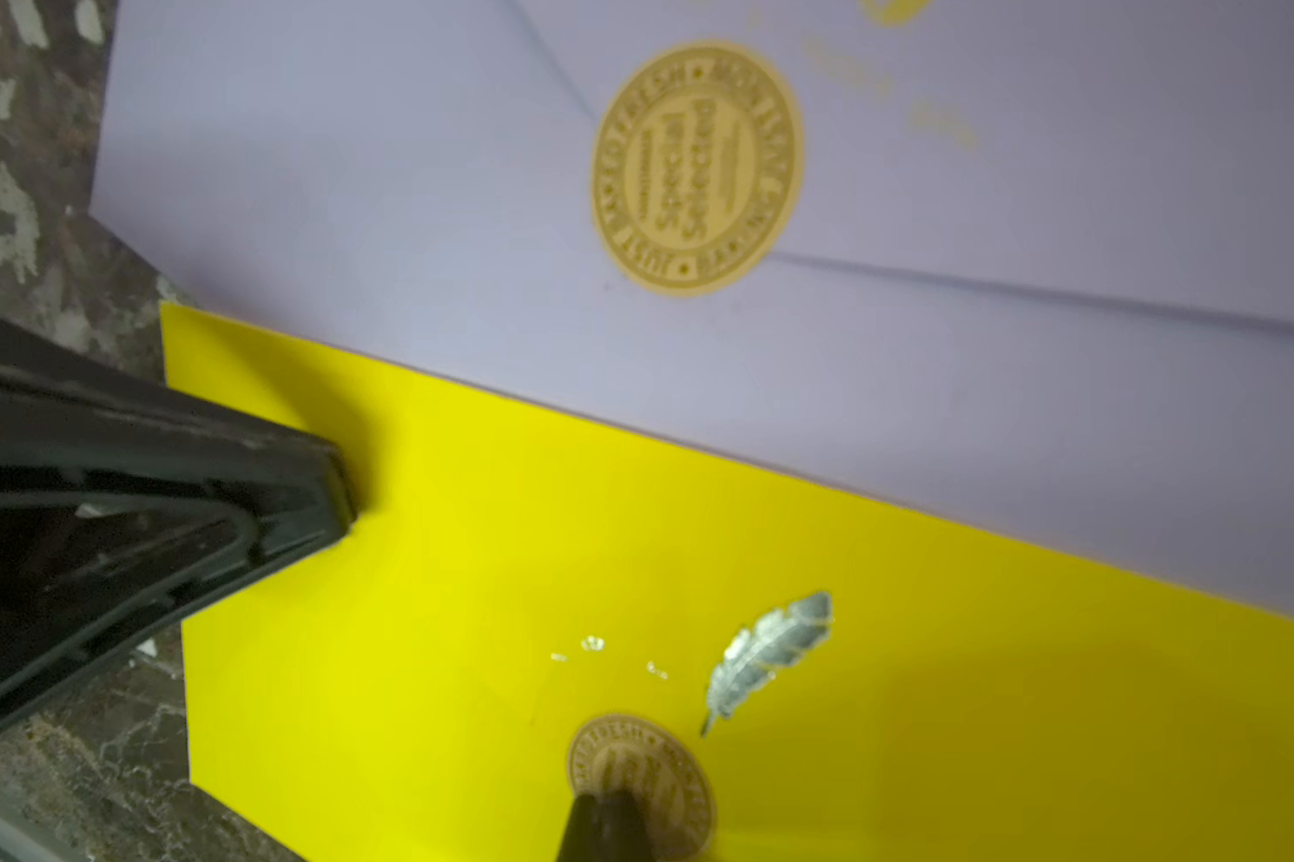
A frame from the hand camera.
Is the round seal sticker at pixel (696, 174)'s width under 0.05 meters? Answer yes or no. Yes.
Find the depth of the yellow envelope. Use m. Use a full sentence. From the lens, the yellow envelope is about 0.065 meters away.
